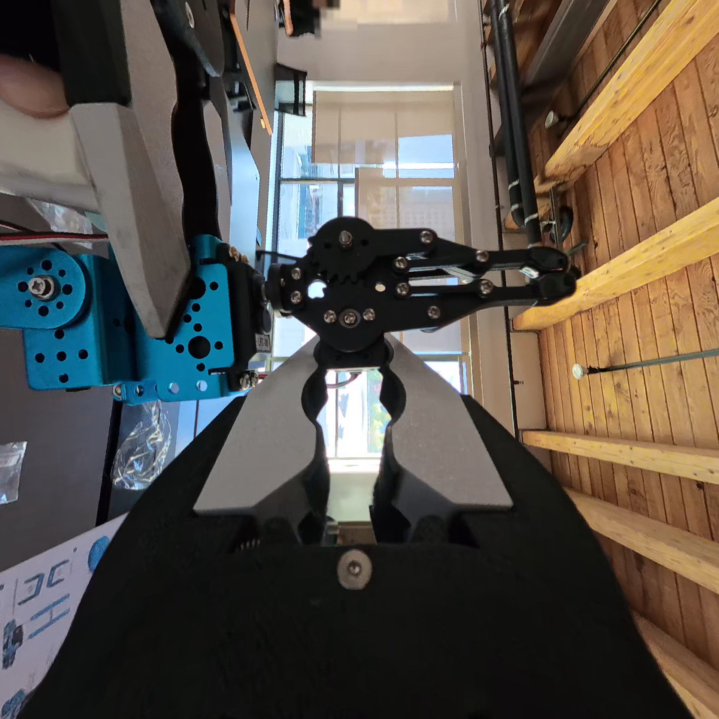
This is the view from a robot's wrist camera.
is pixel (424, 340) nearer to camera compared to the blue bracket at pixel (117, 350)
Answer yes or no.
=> no
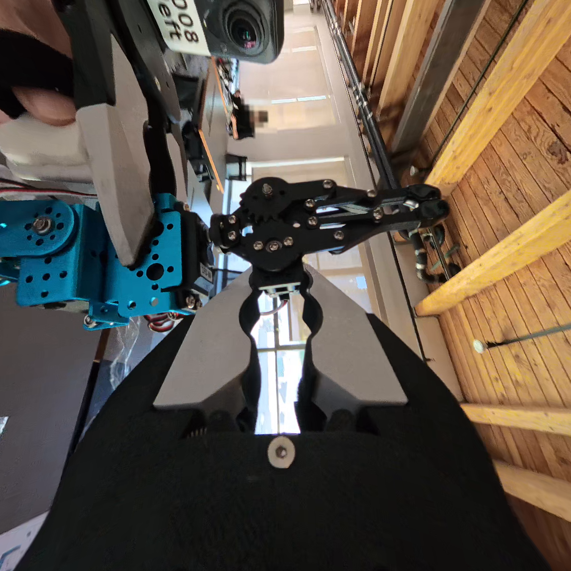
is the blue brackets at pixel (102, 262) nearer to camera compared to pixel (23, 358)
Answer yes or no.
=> yes
